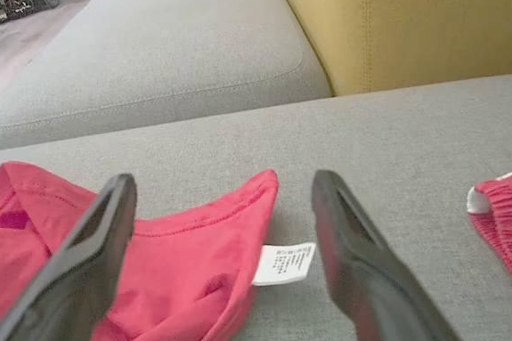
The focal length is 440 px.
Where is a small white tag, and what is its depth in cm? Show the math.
Position in the image: (286, 259)
Edges: (258, 265), (310, 262)
Size in pixels = √((310 − 258)² + (265 − 262)²) = 52 px
Physical size ≈ 2.8 cm
Distance from the camera = focal length × physical size ÷ size in pixels = 440 × 2.8 ÷ 52 = 23.7 cm
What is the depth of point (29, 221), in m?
0.260
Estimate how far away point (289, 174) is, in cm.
33.1
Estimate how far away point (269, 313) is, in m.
0.233
